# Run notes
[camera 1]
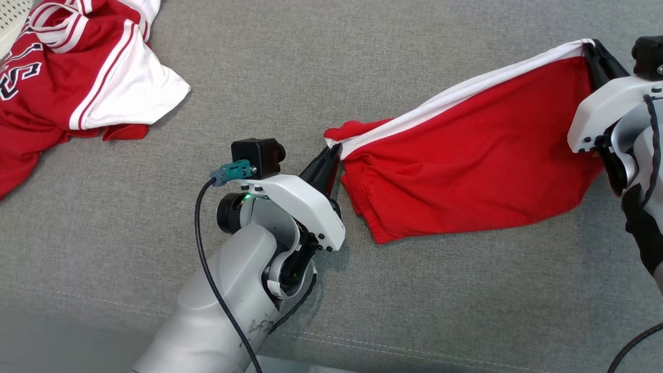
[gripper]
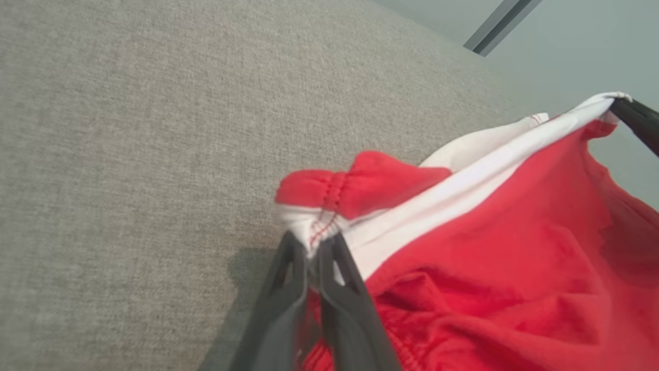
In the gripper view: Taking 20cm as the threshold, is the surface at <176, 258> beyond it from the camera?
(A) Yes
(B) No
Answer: B
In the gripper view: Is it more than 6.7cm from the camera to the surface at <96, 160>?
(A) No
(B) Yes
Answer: B
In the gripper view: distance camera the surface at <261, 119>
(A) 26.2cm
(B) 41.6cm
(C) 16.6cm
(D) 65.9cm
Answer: C
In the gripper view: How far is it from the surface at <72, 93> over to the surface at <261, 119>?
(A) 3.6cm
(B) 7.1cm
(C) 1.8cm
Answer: B
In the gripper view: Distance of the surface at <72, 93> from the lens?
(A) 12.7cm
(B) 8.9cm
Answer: A
